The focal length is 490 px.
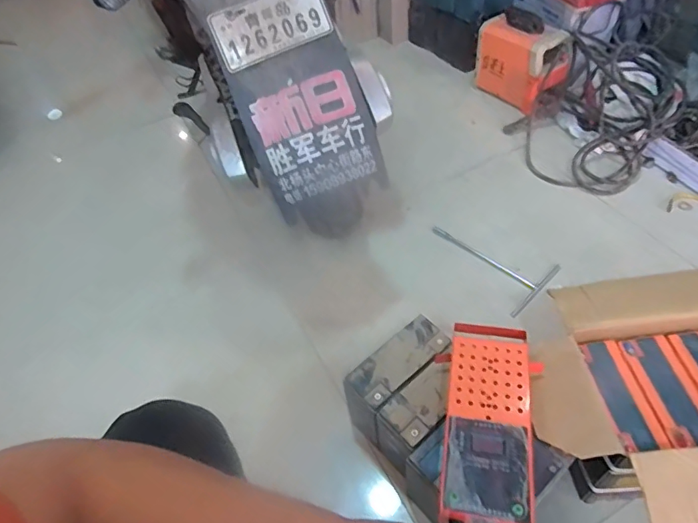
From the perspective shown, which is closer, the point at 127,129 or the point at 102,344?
the point at 102,344

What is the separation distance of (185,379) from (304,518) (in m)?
0.815

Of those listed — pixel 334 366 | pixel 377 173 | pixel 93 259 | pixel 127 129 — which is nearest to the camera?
pixel 377 173

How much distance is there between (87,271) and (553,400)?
117.3cm

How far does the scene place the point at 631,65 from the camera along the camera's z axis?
4.361ft

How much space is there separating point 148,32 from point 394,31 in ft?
3.201

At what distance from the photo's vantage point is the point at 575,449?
65.3 cm

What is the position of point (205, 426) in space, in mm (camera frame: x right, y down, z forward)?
(-145, 166, 489)

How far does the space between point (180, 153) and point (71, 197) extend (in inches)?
14.37

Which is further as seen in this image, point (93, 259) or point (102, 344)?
point (93, 259)

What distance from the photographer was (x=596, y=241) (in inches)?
43.41

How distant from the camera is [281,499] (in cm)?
36.3

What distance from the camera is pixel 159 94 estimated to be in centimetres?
182.2

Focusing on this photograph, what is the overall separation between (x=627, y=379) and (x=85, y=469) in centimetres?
71.8

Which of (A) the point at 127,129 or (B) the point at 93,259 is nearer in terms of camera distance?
(B) the point at 93,259

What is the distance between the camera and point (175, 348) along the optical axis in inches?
44.95

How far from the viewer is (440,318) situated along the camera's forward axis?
106.7 cm

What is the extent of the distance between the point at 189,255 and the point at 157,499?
0.996 m

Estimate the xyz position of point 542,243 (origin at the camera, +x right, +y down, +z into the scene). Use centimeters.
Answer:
(45.3, -4.1, 113.6)

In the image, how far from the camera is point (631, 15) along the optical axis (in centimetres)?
137.3

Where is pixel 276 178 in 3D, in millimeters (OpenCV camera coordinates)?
(-126, -145, 847)

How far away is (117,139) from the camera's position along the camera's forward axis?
1.672 metres

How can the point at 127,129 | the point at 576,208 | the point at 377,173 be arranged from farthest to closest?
the point at 127,129 → the point at 576,208 → the point at 377,173
